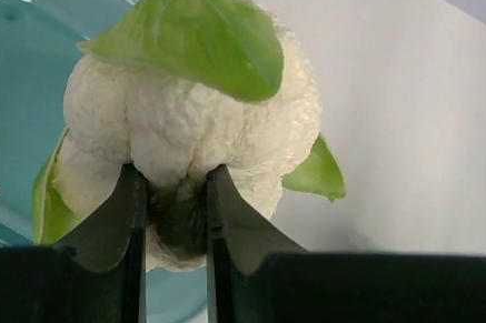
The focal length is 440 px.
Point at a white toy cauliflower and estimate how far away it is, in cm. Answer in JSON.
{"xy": [196, 86], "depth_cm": 12.0}
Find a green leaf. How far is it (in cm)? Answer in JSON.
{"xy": [196, 32], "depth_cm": 12.1}
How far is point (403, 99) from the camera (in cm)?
59.0
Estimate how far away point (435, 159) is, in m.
0.590
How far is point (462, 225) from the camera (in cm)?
58.4
